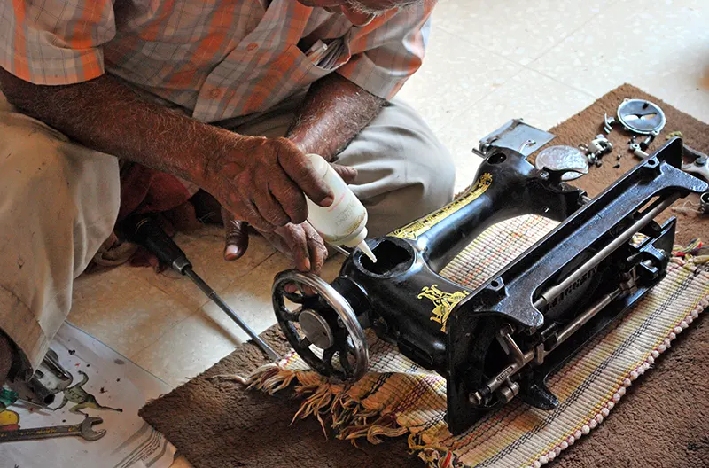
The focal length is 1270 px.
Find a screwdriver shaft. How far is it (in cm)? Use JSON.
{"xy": [229, 312], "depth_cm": 160.7}
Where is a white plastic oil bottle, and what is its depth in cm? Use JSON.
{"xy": [339, 212], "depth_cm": 132.3}
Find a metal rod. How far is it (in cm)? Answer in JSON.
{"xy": [559, 339], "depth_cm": 139.2}
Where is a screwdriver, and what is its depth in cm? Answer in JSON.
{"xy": [184, 267], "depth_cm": 164.7}
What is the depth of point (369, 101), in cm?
166.5
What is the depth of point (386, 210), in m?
1.65
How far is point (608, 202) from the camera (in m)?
1.41
